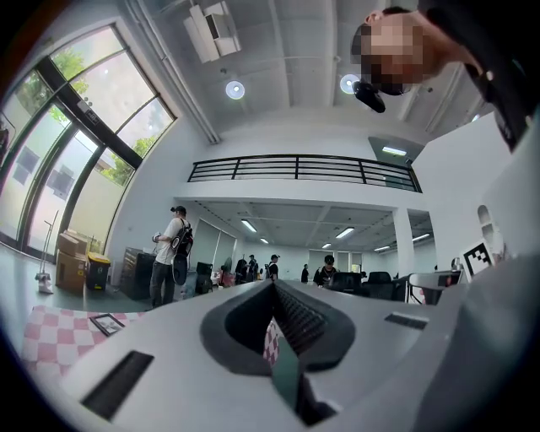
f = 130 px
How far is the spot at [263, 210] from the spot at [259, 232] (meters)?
2.20 metres

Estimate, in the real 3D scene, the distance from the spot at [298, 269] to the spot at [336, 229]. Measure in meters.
3.41 metres

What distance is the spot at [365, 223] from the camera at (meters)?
3.29 metres

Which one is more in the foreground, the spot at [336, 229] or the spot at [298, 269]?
the spot at [336, 229]

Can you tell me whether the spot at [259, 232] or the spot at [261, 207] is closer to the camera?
the spot at [261, 207]

